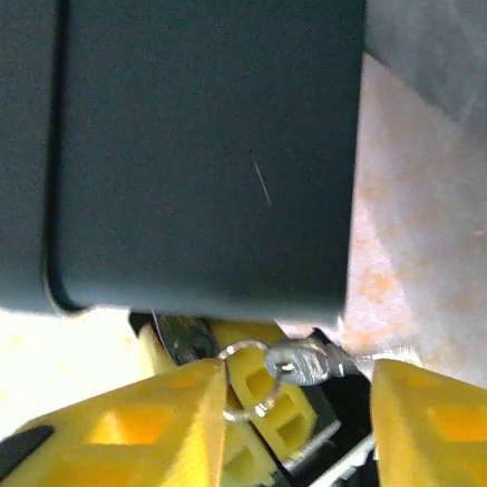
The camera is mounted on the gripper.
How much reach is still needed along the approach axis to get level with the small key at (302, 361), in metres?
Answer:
0.047 metres
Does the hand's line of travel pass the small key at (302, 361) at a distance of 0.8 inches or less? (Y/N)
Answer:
N
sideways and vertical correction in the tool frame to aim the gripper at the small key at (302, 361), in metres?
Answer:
0.001 metres to the right, then 0.041 metres down
